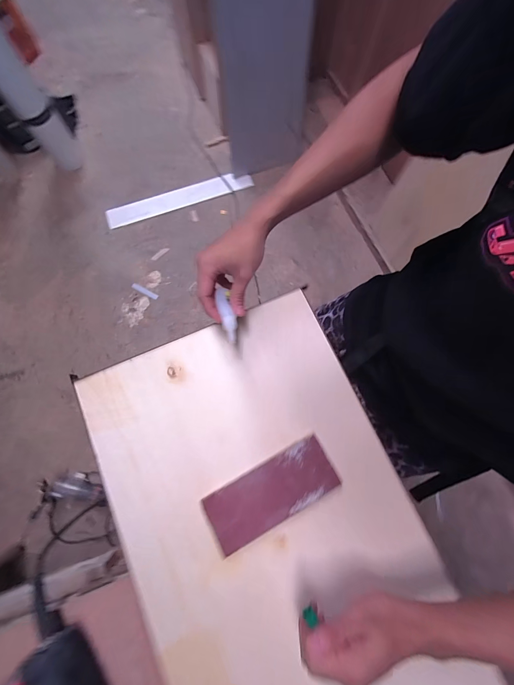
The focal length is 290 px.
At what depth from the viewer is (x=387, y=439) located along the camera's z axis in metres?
0.525

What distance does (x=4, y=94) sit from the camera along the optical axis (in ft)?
4.216

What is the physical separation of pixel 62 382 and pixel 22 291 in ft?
1.665

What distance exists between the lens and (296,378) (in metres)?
0.444

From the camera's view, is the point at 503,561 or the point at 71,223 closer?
the point at 503,561

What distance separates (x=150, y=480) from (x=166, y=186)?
158.0 cm

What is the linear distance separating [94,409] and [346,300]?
0.462 metres

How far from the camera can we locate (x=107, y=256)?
4.703 ft

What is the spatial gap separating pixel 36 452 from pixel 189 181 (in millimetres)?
1519

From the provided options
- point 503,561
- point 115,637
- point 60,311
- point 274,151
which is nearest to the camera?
point 115,637

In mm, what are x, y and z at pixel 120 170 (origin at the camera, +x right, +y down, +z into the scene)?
(-720, -905, 1499)

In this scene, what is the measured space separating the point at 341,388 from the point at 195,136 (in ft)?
6.068

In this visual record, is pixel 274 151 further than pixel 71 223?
Yes

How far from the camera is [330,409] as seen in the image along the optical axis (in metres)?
0.427

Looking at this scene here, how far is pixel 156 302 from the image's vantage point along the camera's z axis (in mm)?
1376

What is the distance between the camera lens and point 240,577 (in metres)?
0.374

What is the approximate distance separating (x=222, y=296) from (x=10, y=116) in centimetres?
180.5

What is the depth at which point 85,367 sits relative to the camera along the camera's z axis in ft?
4.152

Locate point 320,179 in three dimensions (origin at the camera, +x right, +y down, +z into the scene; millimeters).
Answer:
(77, -198, 347)

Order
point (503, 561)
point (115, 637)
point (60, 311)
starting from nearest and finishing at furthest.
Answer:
point (115, 637) → point (503, 561) → point (60, 311)

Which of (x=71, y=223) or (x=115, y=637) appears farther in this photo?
(x=71, y=223)

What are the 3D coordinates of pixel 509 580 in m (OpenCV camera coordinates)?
(0.923, 0.873, 1.044)

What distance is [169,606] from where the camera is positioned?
36.4cm
